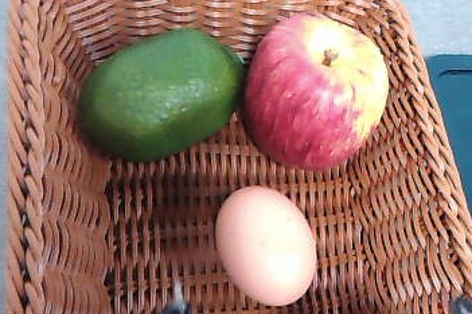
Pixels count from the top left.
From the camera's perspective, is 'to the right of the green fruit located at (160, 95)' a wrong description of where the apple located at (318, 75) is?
No

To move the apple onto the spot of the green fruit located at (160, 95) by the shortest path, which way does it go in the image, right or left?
Left

